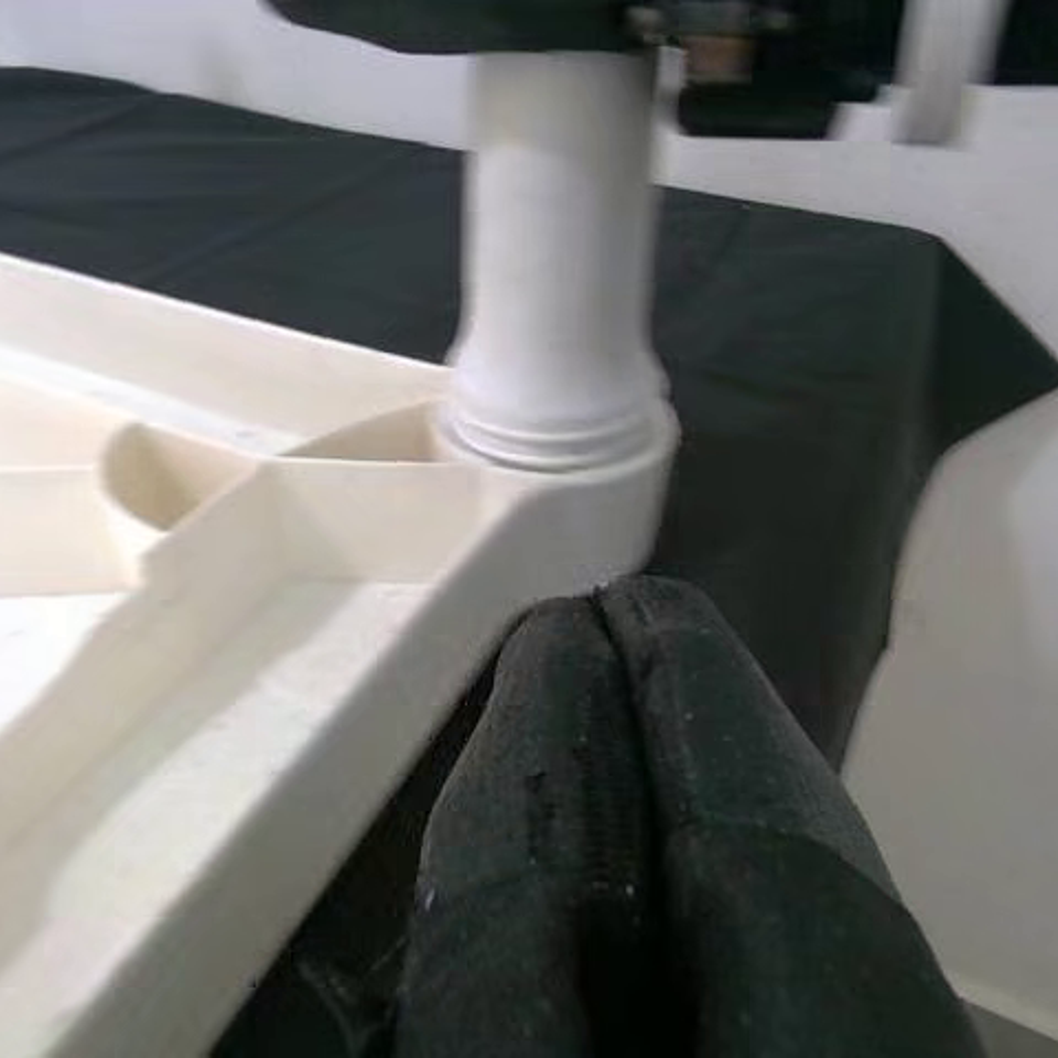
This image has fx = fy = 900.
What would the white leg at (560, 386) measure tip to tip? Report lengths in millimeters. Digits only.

93

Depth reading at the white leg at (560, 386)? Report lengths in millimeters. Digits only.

226

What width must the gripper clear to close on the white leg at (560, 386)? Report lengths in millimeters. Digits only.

47

